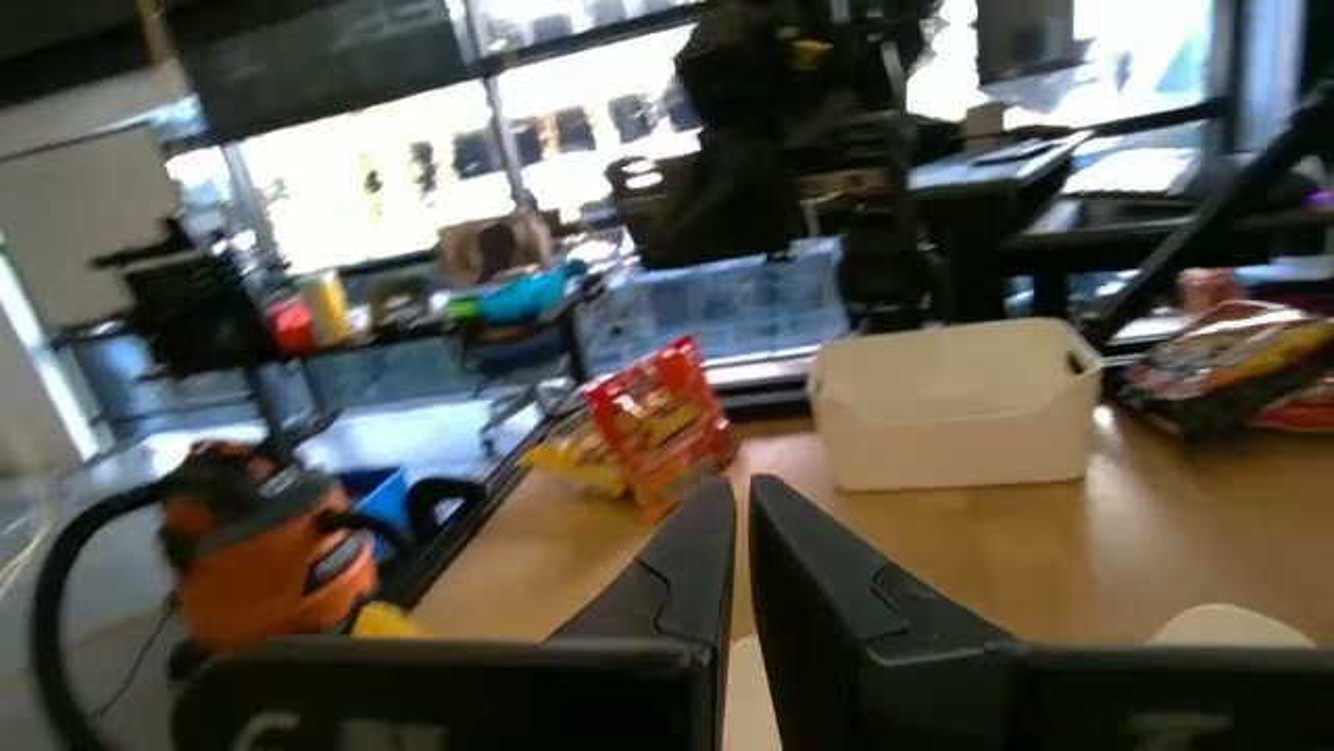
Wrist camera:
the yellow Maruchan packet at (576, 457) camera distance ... 581 mm.
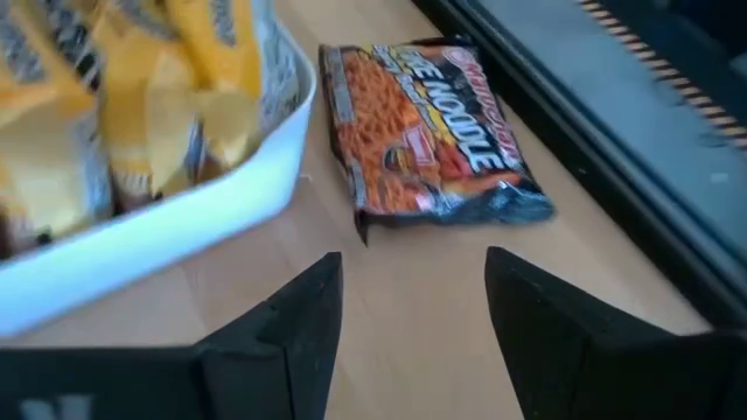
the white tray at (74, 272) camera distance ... 144 mm.
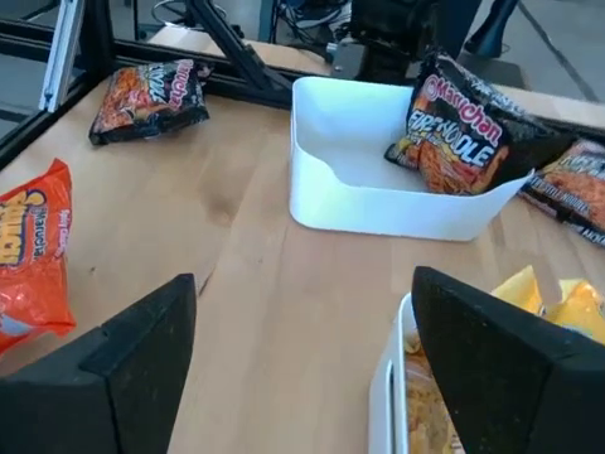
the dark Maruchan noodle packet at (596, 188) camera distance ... 395 mm.
